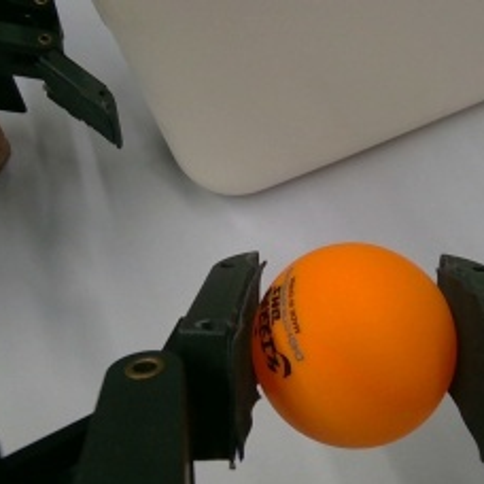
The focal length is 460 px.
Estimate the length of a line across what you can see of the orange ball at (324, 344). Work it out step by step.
Physical span: about 3.6 cm
Edge pixels: (253, 344), (455, 344)
Span in pixels = 455 - 253 = 202 px
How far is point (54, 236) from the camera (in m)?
0.238
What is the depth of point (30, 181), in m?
0.260
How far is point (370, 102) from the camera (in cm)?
21.2
